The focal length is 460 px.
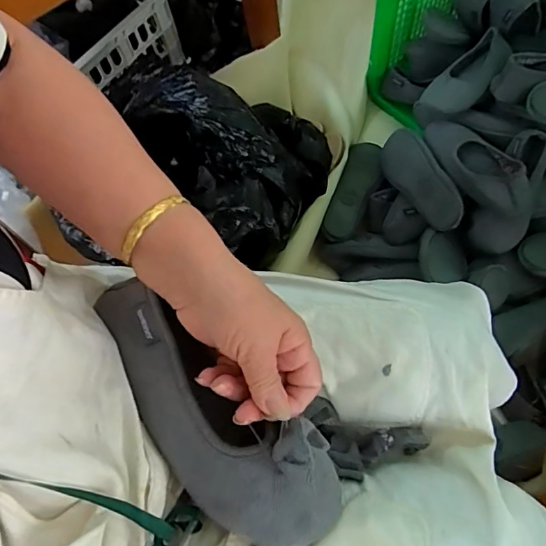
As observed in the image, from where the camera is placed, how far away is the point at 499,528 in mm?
322

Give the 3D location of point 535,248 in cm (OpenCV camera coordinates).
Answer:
(46.3, -4.3, 77.8)

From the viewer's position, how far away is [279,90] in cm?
95.8

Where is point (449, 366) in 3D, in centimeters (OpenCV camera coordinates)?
(15.1, 7.9, 37.9)

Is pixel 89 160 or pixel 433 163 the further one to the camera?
pixel 433 163

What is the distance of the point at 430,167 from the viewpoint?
830 mm

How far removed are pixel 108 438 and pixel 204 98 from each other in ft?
1.64

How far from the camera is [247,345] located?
29.2cm

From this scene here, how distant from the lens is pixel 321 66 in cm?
106.7

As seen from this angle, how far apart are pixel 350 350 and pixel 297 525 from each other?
14.0cm

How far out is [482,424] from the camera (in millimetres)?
402

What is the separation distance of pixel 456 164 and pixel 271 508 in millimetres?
687

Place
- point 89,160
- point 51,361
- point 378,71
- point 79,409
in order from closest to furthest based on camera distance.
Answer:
point 51,361 < point 79,409 < point 89,160 < point 378,71

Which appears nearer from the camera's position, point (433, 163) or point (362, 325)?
point (362, 325)

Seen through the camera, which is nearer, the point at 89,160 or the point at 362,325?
the point at 89,160

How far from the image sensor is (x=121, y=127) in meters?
0.32

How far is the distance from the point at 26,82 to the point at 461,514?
420 mm

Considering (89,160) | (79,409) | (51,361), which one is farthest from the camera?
(89,160)

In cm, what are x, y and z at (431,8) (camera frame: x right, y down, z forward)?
(32.3, -53.4, 92.1)

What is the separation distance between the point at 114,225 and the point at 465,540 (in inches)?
13.14

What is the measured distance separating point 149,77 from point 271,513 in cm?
63.1

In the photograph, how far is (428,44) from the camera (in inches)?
37.05

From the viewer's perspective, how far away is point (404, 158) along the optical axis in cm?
86.0
